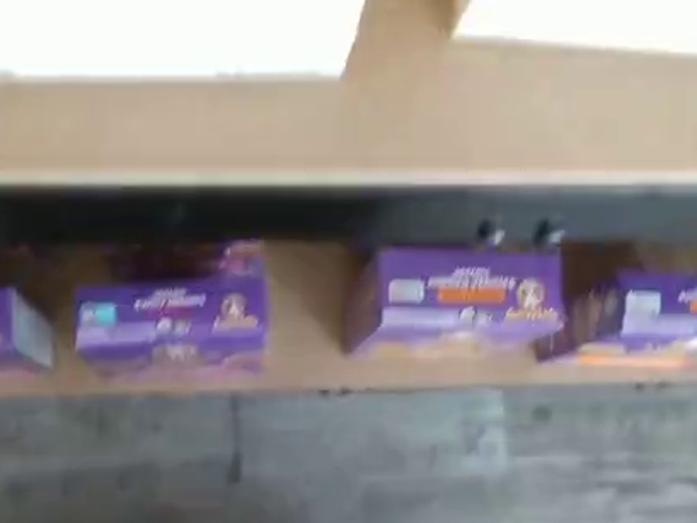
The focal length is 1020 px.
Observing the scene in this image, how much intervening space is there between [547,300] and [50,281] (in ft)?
1.500

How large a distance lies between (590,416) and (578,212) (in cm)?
75.6

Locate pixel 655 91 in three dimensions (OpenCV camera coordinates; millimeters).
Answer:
(92, -51, 320)

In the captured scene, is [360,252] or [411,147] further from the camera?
[360,252]

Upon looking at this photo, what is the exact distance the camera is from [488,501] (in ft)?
3.367

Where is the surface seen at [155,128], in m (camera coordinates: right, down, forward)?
(-0.056, -0.039, 0.299)

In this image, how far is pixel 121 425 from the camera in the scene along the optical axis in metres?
1.004

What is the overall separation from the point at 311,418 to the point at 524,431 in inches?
8.52

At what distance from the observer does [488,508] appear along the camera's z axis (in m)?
1.025

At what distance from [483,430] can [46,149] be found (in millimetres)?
806

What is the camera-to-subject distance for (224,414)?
3.335 ft

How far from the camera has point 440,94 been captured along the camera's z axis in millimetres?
310

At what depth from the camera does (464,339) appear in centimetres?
84.4

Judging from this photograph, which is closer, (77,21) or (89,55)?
(77,21)

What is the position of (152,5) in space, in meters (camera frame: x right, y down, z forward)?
(-0.048, -0.062, 0.252)

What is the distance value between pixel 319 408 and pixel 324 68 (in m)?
0.755

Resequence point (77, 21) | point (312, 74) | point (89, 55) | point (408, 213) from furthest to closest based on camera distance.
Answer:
point (408, 213) → point (312, 74) → point (89, 55) → point (77, 21)

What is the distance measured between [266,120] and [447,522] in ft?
2.575

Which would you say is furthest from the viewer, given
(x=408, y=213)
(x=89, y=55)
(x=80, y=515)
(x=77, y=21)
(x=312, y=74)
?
(x=80, y=515)

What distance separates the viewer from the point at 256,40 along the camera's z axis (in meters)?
0.277

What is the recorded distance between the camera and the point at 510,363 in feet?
3.271

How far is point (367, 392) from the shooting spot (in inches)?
40.82

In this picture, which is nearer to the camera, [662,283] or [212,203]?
[212,203]
